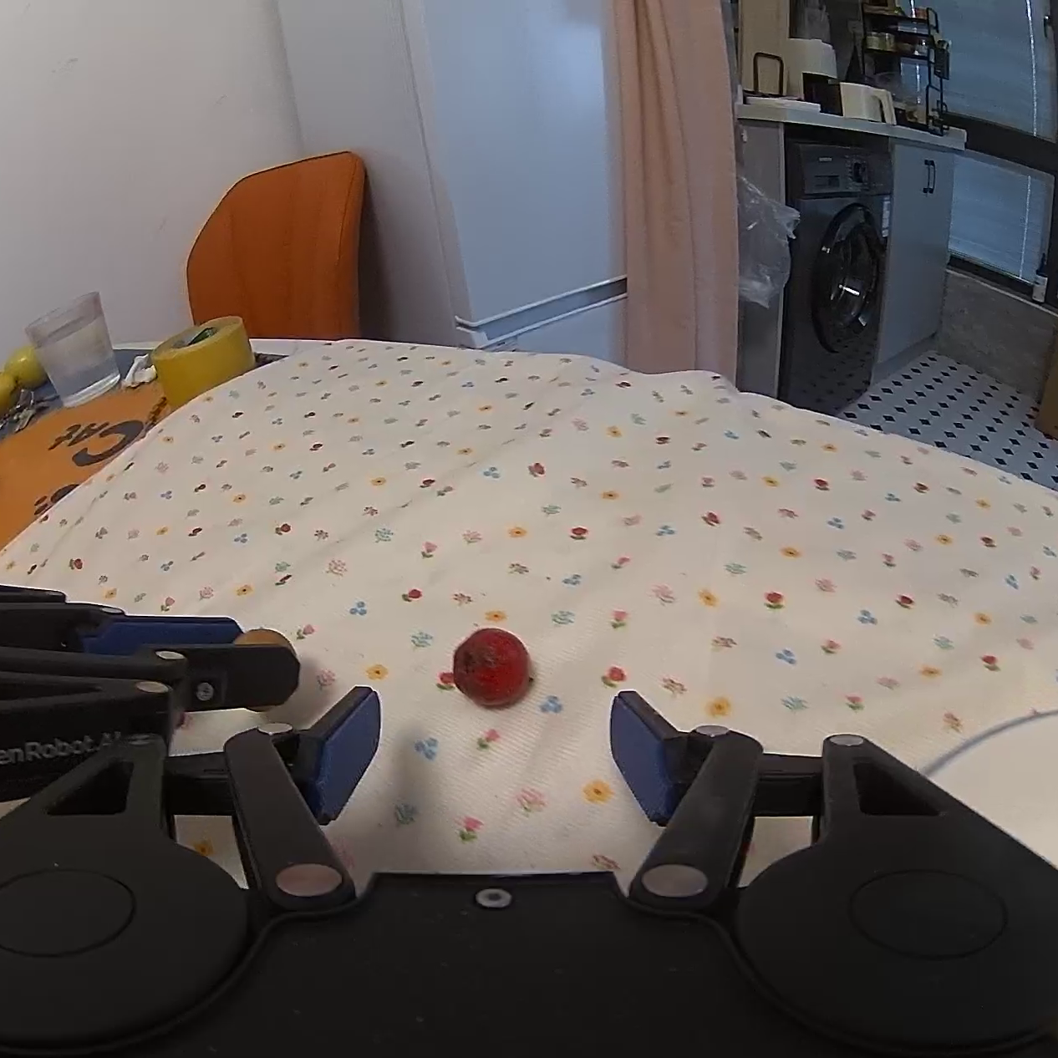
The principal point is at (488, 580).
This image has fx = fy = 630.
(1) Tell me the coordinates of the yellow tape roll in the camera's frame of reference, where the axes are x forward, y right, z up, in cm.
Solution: (40.9, -20.6, 14.7)
